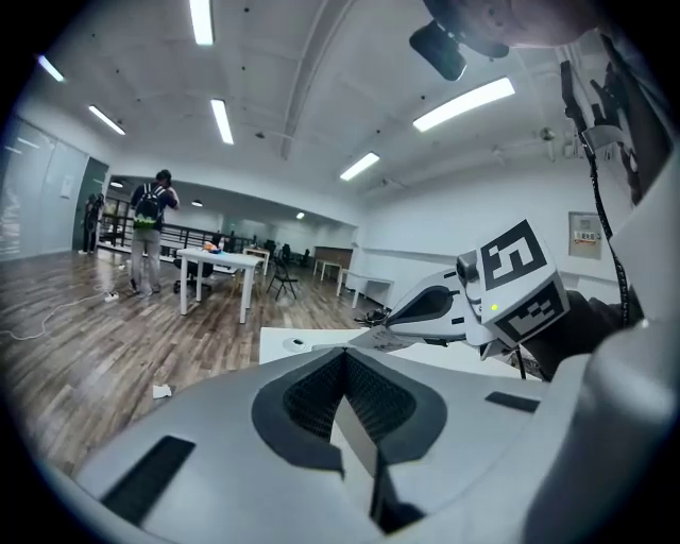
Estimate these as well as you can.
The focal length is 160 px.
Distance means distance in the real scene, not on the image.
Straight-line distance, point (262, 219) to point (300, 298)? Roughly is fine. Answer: About 3.6 meters.
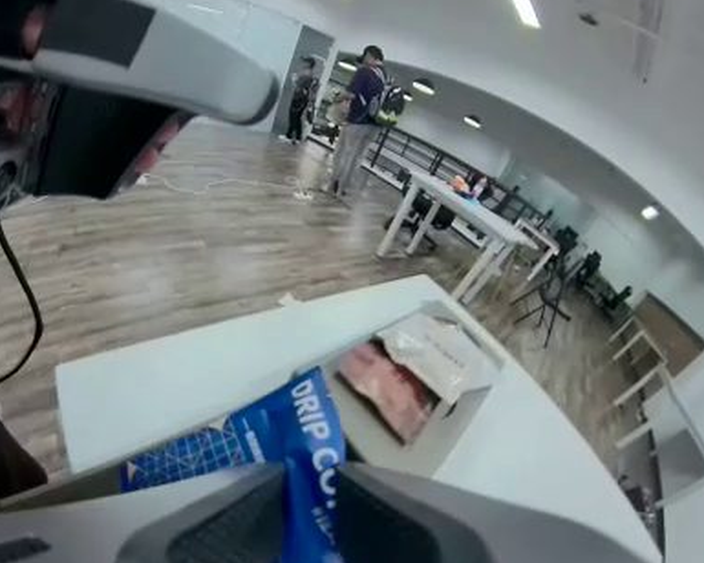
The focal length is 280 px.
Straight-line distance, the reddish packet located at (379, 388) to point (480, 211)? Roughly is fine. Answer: About 2.2 meters.
